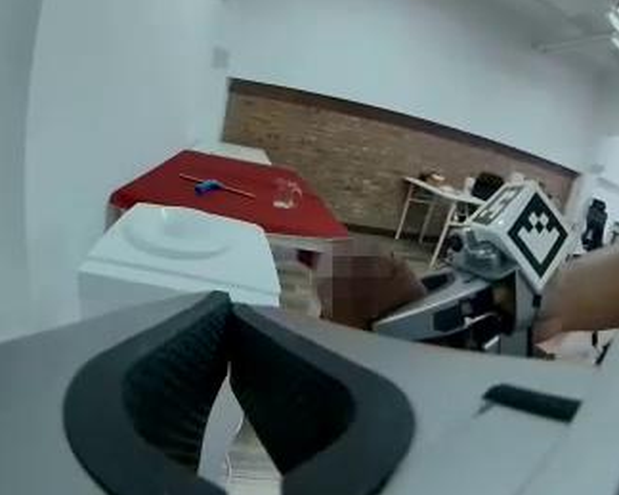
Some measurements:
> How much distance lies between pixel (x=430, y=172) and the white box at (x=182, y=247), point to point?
342.3 cm.
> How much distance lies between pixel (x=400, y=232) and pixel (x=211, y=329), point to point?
364.7 cm.
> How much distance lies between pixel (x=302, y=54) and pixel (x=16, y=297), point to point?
284.6 cm.
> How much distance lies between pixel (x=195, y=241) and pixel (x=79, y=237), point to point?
44.0 cm.
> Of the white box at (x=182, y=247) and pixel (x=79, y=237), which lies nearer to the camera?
The white box at (x=182, y=247).
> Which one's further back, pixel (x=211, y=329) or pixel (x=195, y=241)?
Pixel (x=195, y=241).
